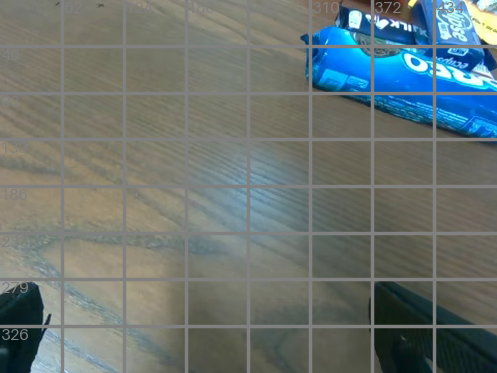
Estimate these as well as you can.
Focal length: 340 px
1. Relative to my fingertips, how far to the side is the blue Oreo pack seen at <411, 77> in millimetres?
right 147 millimeters
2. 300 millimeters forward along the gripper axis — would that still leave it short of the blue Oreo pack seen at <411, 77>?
nope
